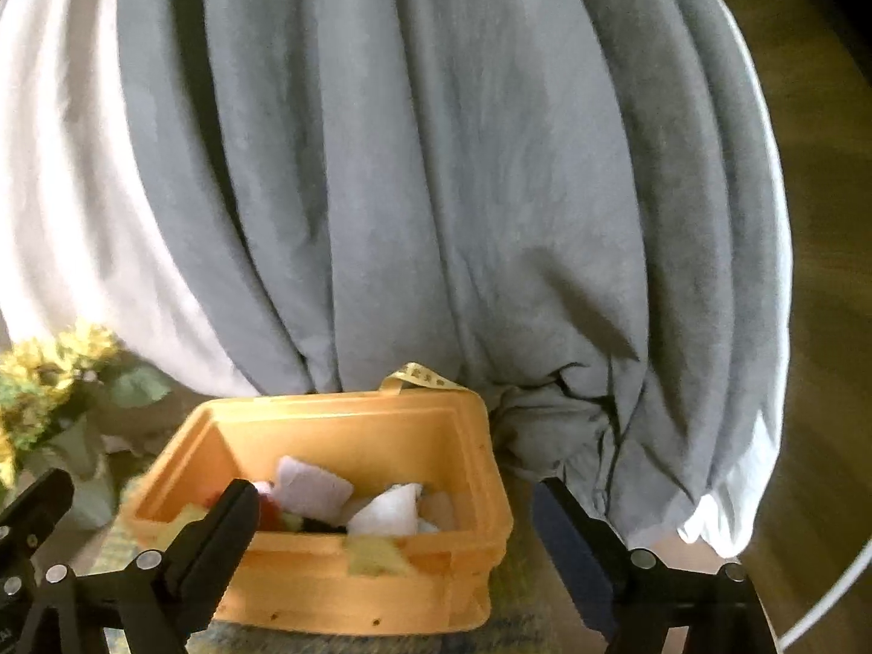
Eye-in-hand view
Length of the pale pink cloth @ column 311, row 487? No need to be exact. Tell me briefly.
It comes to about 8 cm.
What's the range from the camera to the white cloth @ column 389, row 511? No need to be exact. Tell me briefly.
About 32 cm from the camera.
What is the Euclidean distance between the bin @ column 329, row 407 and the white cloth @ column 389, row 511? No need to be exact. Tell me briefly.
Somewhere around 12 cm.
